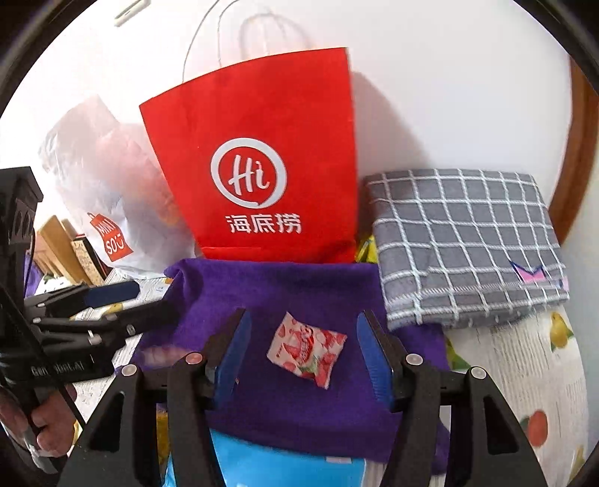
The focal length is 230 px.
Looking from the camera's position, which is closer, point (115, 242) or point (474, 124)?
point (474, 124)

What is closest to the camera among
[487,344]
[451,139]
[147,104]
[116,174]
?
[147,104]

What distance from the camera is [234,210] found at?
26.1 centimetres

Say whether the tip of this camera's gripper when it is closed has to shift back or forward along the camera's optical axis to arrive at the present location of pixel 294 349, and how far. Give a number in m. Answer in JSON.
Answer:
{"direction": "forward", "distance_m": 0.088}

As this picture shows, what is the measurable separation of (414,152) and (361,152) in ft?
0.275

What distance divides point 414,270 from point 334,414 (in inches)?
6.56

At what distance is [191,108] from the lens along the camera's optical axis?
174 millimetres

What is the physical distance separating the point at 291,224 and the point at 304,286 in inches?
3.20

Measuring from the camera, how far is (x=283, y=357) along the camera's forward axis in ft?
0.689

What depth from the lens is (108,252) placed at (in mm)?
298

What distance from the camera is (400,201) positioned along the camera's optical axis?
29.4 cm

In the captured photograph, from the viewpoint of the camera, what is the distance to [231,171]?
0.729 feet

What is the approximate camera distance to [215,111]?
0.580ft

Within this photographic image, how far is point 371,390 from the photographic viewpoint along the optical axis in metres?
0.191

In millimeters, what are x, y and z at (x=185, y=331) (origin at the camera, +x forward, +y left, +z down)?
(266, 159, 103)

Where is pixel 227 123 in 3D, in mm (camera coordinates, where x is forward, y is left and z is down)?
(186, 73, -125)

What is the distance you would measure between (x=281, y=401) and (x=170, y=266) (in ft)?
0.832

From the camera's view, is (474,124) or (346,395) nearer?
(346,395)

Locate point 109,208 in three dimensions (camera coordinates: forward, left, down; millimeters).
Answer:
(228, 267, -63)

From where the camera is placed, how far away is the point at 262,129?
18.8cm

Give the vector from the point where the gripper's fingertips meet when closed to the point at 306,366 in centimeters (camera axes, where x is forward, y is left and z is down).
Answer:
(7.7, -0.1, 7.2)

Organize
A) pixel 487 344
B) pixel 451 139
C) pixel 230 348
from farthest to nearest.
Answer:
pixel 451 139
pixel 487 344
pixel 230 348

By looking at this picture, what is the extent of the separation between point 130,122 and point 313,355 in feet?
1.547

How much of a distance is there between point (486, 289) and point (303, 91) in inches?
10.82

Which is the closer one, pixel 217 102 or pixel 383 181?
pixel 217 102

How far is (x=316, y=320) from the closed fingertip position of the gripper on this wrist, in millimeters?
137

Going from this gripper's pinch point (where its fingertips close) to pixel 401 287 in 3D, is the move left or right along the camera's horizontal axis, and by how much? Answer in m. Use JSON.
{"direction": "right", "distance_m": 0.097}
